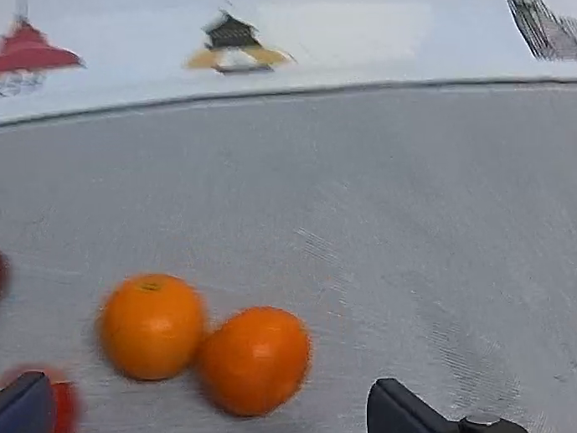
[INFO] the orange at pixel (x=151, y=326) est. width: 0.036 m
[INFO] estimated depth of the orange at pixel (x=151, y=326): 0.205 m
